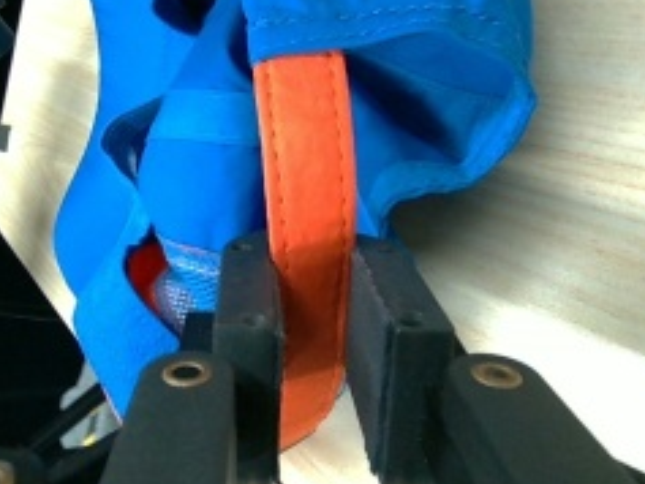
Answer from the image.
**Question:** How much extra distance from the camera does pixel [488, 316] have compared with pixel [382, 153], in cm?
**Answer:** 2.6 cm

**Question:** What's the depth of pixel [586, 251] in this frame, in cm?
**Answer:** 12.2 cm

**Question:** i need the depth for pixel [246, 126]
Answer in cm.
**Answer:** 10.9 cm

